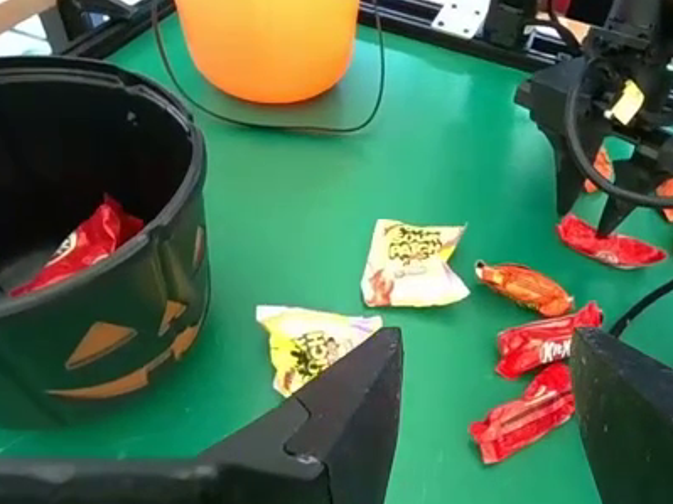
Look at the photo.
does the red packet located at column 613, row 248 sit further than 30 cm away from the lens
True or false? true
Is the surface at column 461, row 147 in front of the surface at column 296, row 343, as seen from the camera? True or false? false
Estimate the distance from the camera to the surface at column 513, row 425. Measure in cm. 30.6
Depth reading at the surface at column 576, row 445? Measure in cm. 31.3
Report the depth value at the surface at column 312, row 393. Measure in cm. 7.7
